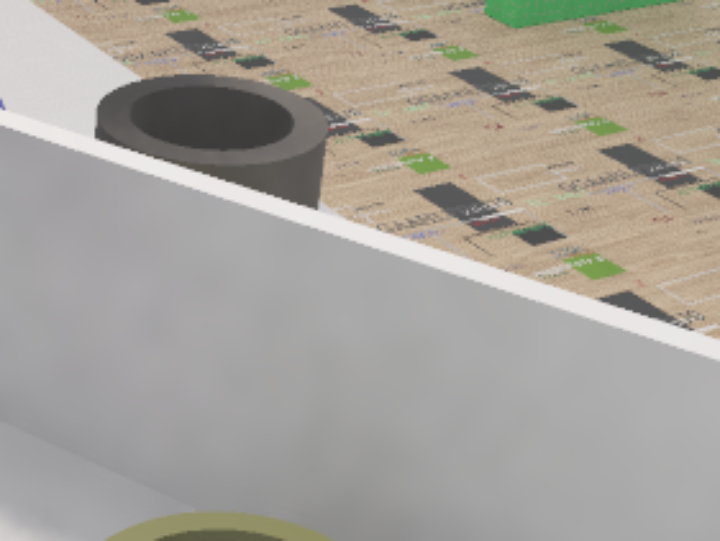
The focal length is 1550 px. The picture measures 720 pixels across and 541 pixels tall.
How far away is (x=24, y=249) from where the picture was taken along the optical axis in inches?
20.28

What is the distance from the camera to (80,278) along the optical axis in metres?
0.51

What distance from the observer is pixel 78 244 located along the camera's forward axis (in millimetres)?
503

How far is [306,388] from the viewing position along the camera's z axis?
0.48 m

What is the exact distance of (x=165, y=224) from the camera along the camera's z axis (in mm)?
483
